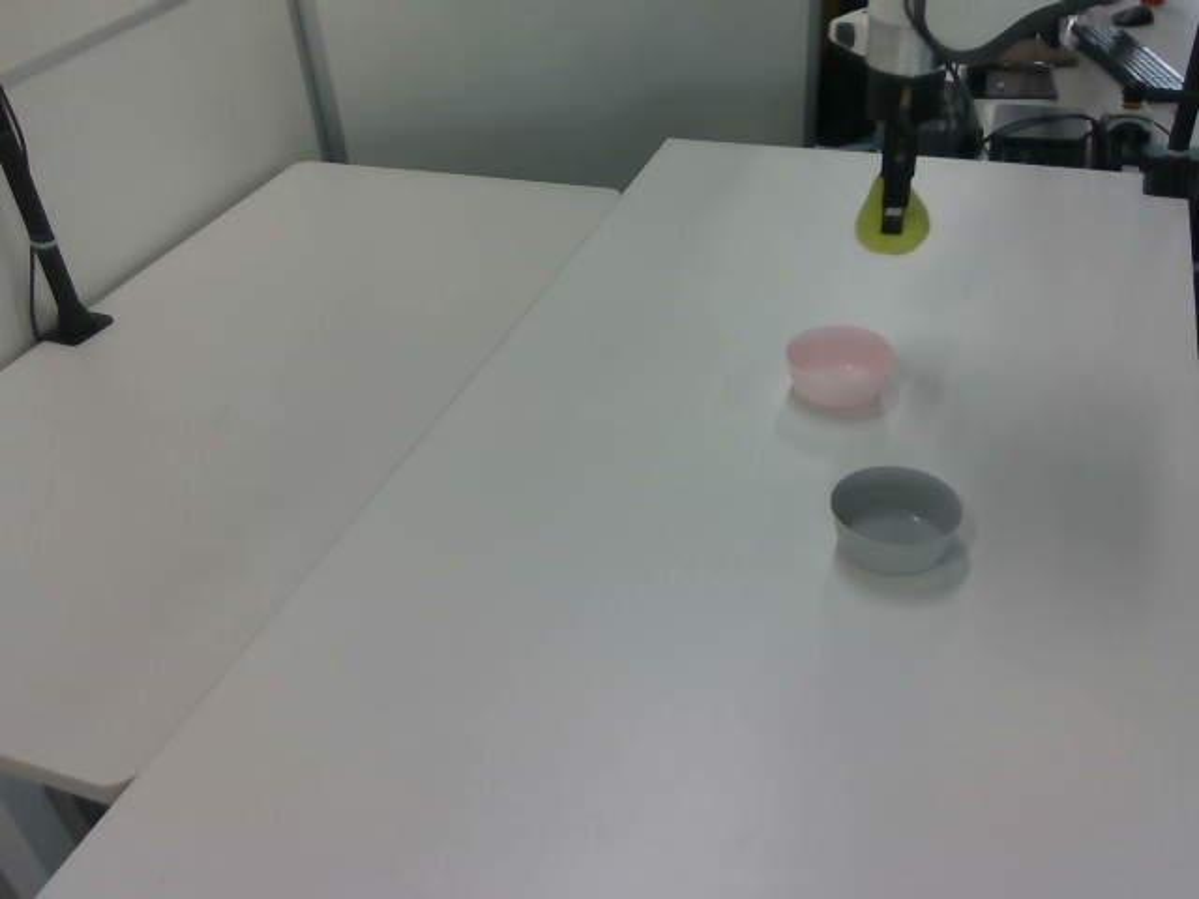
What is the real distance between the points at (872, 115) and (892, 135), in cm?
3.0
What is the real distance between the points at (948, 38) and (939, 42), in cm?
1.1
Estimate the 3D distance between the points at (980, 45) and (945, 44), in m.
0.029
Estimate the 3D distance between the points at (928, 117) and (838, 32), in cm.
12.5
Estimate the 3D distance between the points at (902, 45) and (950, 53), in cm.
11.5
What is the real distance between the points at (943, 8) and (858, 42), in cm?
18.2
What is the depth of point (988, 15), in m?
0.935
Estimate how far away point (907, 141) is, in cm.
114.6
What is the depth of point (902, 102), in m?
1.122
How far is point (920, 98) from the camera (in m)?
1.119
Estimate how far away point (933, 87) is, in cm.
111.8
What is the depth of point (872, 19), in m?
1.091
